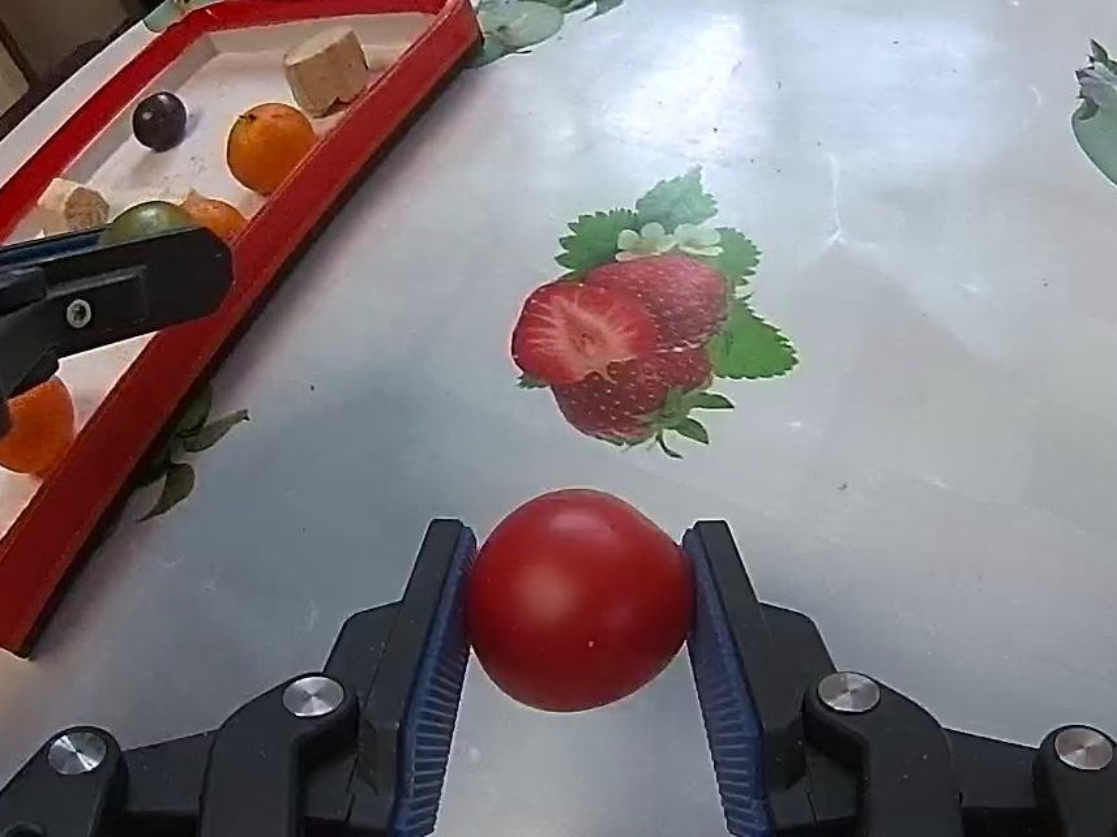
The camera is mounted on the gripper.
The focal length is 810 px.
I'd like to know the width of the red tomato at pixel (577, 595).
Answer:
Roughly 3.1 centimeters.
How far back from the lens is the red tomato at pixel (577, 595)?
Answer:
Roughly 10.4 centimeters.
